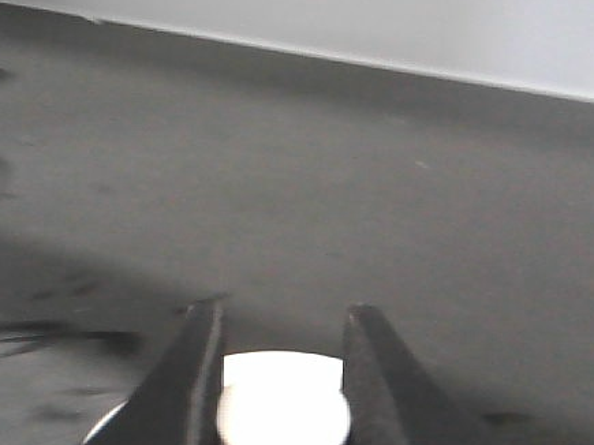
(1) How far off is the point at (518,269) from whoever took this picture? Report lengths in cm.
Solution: 49.3 cm
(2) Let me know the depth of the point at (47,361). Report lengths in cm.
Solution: 39.7 cm
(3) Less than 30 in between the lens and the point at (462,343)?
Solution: yep
